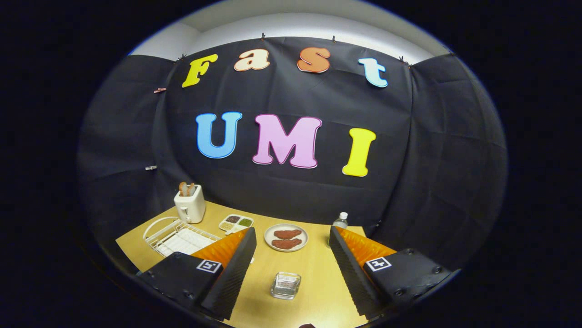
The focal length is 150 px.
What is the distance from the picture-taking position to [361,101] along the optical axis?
0.70 meters

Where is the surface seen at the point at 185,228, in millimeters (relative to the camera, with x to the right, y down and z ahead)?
(-543, 329, 537)

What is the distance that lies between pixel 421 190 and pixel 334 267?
0.68 metres

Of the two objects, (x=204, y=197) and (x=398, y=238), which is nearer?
(x=398, y=238)

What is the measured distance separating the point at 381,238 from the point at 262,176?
3.170ft

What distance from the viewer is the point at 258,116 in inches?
29.42

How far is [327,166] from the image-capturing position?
0.80 meters

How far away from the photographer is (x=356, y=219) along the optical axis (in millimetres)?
873

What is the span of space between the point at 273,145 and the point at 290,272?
68.7cm

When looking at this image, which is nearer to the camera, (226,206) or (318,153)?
(318,153)

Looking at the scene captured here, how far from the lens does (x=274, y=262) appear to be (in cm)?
46.1

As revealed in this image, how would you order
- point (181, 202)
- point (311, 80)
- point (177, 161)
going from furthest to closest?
point (177, 161) > point (311, 80) > point (181, 202)

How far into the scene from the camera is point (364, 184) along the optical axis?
32.12 inches

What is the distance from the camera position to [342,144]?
771 mm

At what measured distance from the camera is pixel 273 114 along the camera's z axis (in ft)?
2.44

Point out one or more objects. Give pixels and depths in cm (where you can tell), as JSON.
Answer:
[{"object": "small glass dish", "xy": [286, 285]}, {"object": "bottle", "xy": [340, 221], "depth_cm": 53.6}, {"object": "divided tray", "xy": [236, 222], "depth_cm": 67.2}, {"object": "wire dish rack", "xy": [175, 237]}, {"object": "toaster", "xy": [190, 205], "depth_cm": 57.0}]

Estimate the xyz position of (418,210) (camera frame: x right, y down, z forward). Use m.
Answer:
(0.725, 0.268, 0.612)

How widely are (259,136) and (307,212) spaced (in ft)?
1.85
